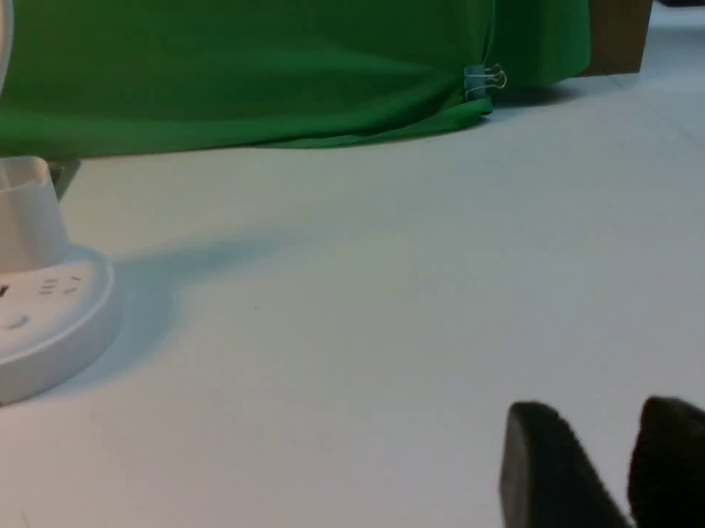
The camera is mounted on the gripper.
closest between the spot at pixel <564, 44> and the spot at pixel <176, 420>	The spot at pixel <176, 420>.
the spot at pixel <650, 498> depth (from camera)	11.8 cm.
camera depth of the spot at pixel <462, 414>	33.4 cm.
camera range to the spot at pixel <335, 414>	33.6 cm.
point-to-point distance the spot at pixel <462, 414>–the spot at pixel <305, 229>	21.1 cm.
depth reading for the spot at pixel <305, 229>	49.6 cm.
